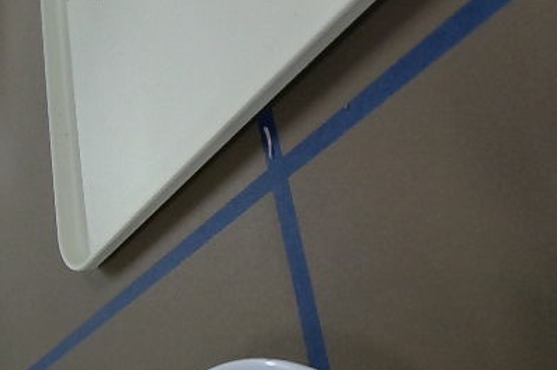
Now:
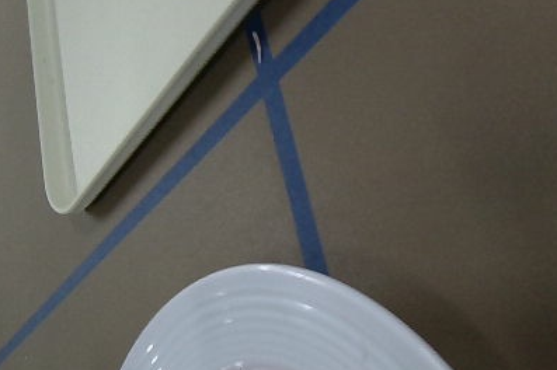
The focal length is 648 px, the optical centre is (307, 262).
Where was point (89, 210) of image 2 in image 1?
[100, 268]
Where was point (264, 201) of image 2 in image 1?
[271, 288]
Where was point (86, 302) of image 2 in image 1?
[95, 353]
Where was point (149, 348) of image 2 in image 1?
out of view
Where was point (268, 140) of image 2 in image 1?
[276, 231]
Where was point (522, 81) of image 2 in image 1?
[511, 222]
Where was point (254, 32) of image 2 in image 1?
[266, 127]
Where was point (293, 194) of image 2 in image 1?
[299, 286]
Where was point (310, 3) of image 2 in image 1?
[319, 110]
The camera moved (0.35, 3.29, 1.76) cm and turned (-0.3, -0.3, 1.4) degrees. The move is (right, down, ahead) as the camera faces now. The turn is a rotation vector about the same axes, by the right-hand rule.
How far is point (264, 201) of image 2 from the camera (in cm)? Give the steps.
In image 1: (271, 288)
Lens distortion: small
Without the rotation = (271, 288) rotated by (0.3, 0.3, -1.4) degrees = (275, 285)
Disparity in y = 285 - 201 = 84 px
Pixels from centre = 285 - 262 = 23 px
Depth = (focal length * move down - pixels from centre * move ahead) / disparity = (648 * 3.29 - 23 * 1.76) / 84 = (2131.92 - 40.48) / 84 = 2091.44 / 84 = 24.9 cm
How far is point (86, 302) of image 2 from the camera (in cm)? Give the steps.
In image 1: (95, 353)
Lens distortion: small
Without the rotation = (95, 353) rotated by (0.3, 0.3, -1.4) degrees = (101, 354)
Disparity in y = 354 - 302 = 52 px
Pixels from centre = 354 - 262 = 92 px
Depth = (focal length * move down - pixels from centre * move ahead) / disparity = (648 * 3.29 - 92 * 1.76) / 52 = (2131.92 - 161.92) / 52 = 1970 / 52 = 37.9 cm
